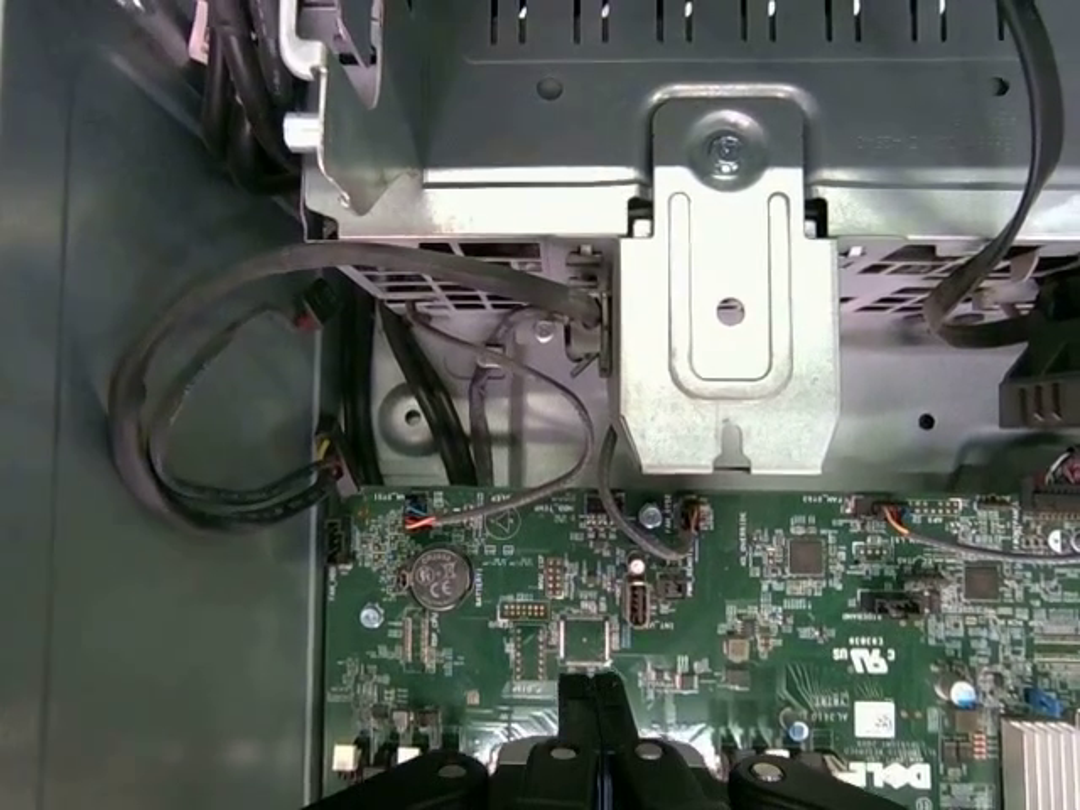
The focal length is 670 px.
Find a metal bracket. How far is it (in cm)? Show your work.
Location: (729, 375)
Edges: (727, 98), (727, 466)
Size in the image = 466 - 98 = 368 px
True size ~ 8.2 cm
Distance = focal length * true size / size in the image = 670 * 8.2 / 368 = 14.9 cm
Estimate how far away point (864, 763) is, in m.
0.219
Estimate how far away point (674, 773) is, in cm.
9.8
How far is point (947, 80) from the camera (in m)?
0.147
